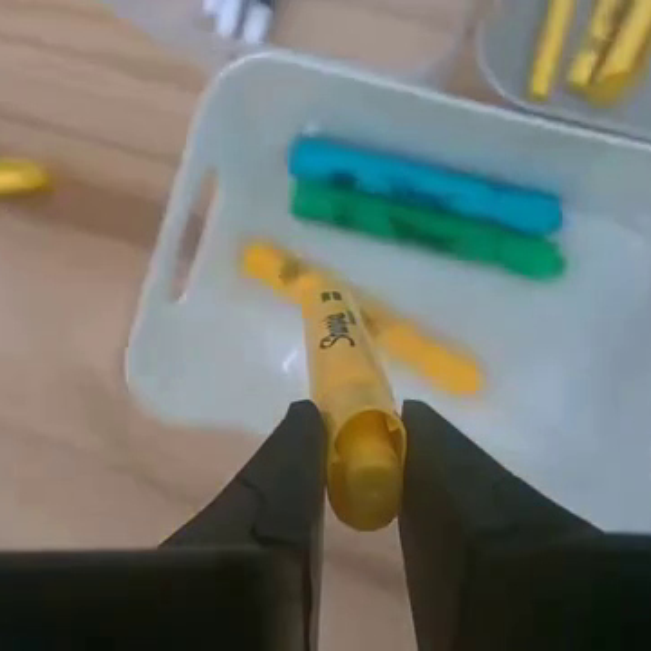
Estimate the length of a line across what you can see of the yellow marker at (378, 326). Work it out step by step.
Physical size ≈ 12.3 cm
Edge pixels: (245, 247), (481, 388)
Size in the image = √((481 - 245)² + (388 - 247)²) = 275 px
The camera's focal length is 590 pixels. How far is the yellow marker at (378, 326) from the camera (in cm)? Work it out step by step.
Depth = focal length · physical size / size in the image = 590 · 12.3 / 275 = 26.4 cm
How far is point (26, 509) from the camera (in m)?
0.329
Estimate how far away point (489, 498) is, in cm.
6.9
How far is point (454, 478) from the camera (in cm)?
7.5
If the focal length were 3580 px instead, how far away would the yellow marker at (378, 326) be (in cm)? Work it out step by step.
Depth = focal length · physical size / size in the image = 3580 · 12.3 / 275 = 160.1 cm
